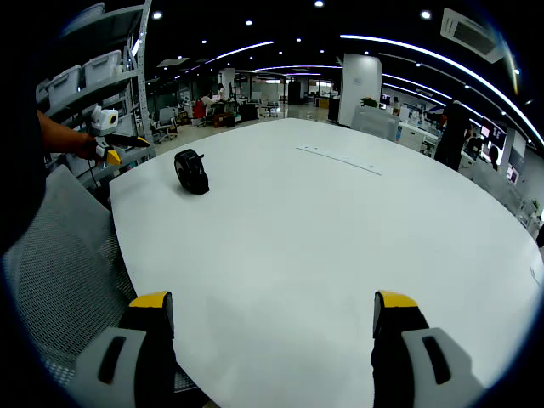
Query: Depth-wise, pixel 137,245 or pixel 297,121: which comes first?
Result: Pixel 137,245
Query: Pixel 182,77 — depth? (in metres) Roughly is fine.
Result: 4.45 metres
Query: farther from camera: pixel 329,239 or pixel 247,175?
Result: Pixel 247,175
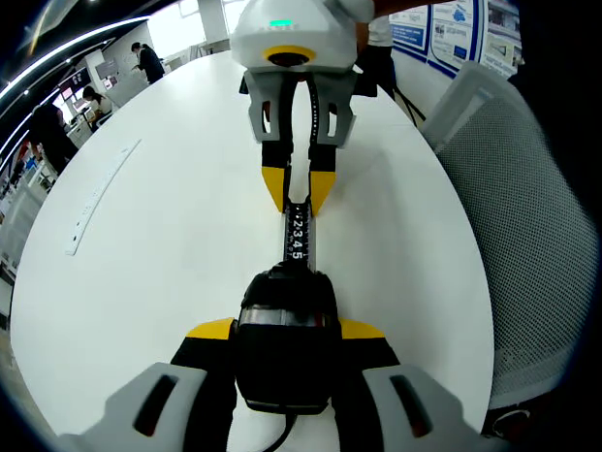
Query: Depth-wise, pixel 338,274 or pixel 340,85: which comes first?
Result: Pixel 340,85
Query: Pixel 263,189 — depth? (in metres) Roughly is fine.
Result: 0.22 metres
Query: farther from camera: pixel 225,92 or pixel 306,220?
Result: Pixel 225,92
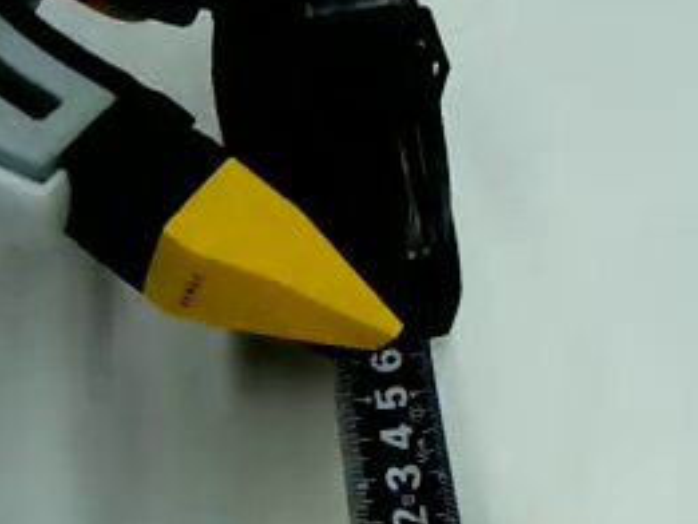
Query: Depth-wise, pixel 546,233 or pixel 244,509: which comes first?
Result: Pixel 244,509
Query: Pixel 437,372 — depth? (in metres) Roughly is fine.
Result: 0.14 metres
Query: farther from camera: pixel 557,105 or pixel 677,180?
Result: Pixel 557,105
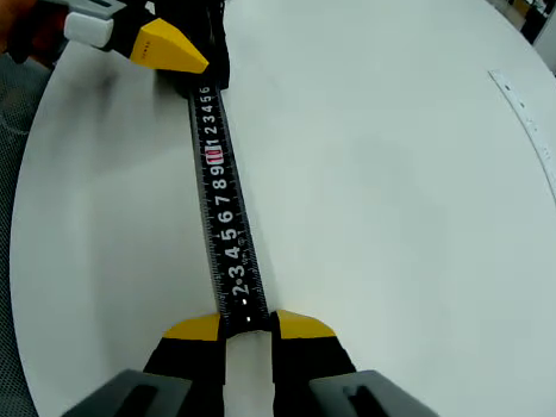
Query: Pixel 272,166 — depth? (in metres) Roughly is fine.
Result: 0.15 metres
